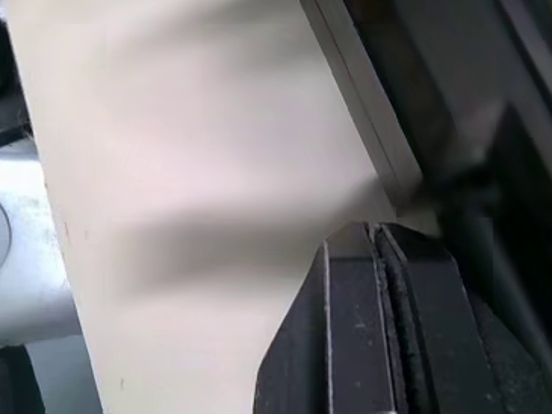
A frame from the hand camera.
camera-to-spot at (472, 384) distance: 0.06m
camera distance difference the spot at (230, 18) vs the spot at (309, 349): 0.08m
depth reading for the spot at (508, 118): 0.08m
the spot at (115, 216) to the spot at (451, 191) depth separation: 0.05m
sensor-to-spot at (111, 67) distance: 0.15m
measured distance the spot at (111, 67) to the spot at (309, 349): 0.11m
